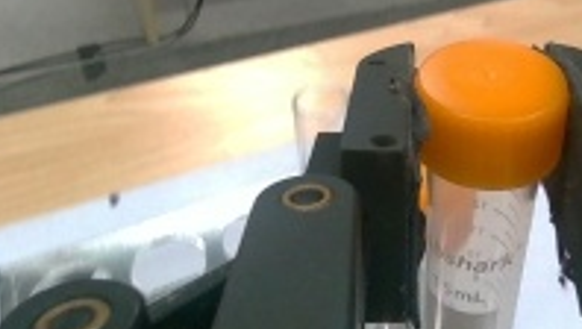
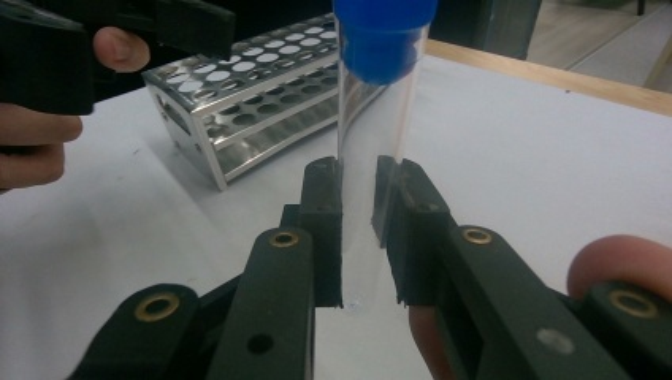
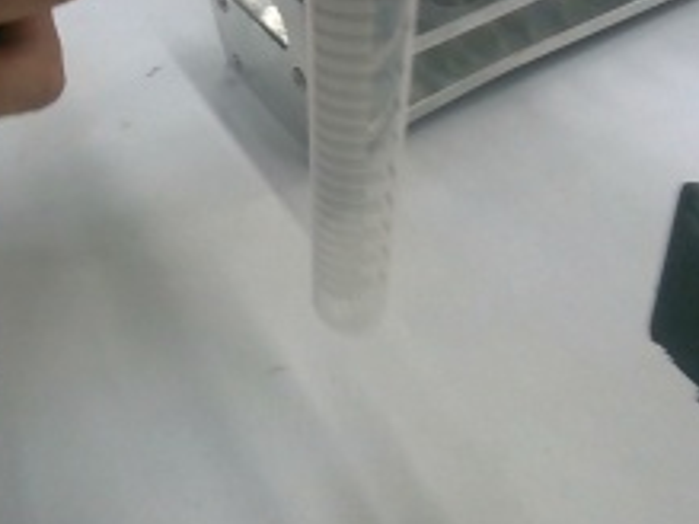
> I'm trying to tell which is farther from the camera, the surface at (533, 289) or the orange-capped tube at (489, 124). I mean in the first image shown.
The surface at (533, 289) sits farther back.
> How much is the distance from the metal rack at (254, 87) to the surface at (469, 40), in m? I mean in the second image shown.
I'd say 1.390 metres.
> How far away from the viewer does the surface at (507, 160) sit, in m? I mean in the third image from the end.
Close to 0.086 metres.
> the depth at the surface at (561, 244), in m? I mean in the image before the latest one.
Estimated at 0.214 metres.
